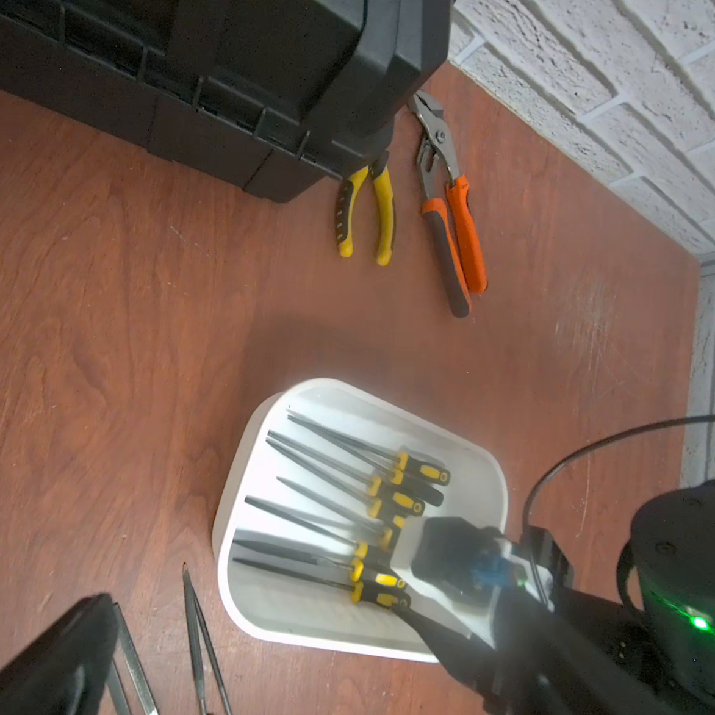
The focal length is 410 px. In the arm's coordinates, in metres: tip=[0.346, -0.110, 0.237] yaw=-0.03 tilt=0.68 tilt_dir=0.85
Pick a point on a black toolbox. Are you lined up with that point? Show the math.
Black toolbox: pixel (238, 73)
Where the gripper would land, going straight down: (161, 460)
Offset right in the picture ~ 0.015 m
Offset up in the picture ~ 0.192 m
Picture right, in the arm's axes = (cos(yaw), sin(yaw)) = (cos(-0.03), sin(-0.03)) = (1.000, -0.030)
Picture up, in the arm's axes = (-sin(yaw), cos(yaw)) = (0.030, 1.000)
Move = offset right * picture right + offset up * picture up = 0.015 * (1.000, -0.030) + 0.192 * (0.030, 1.000) = (0.021, 0.192) m
Goal = tip + move = (0.346, -0.110) + (0.021, 0.192) = (0.367, 0.082) m
Distance to move = sqrt(0.021**2 + 0.192**2) = 0.193 m
Lined up (within 0.02 m)? 0.193 >= 0.02, so no
